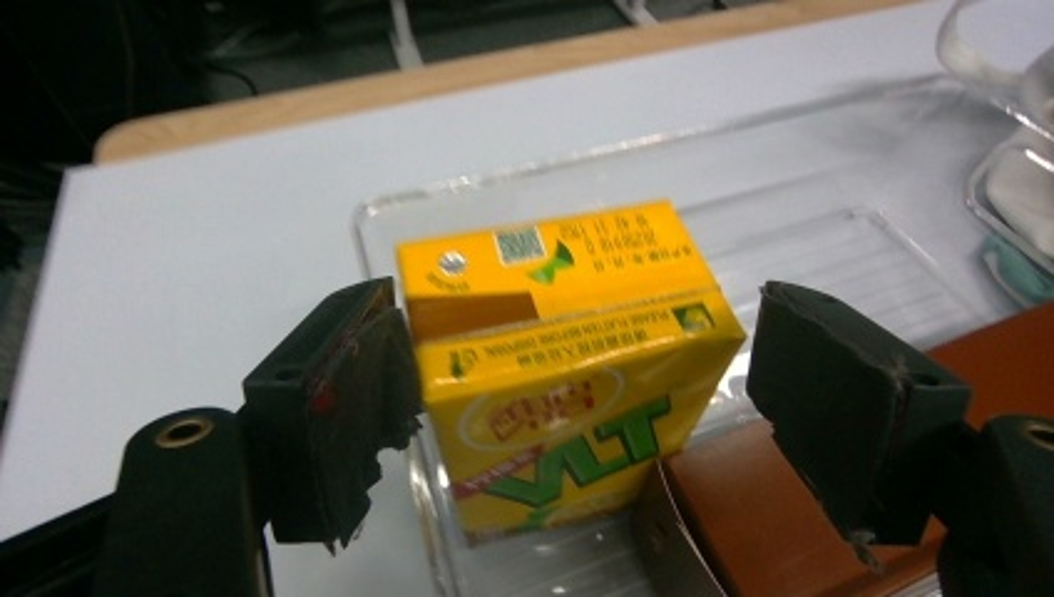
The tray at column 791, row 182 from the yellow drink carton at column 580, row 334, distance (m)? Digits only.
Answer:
0.255
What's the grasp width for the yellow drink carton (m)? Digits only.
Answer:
0.059
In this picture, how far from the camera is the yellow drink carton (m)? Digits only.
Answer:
0.103
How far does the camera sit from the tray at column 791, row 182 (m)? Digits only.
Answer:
0.303
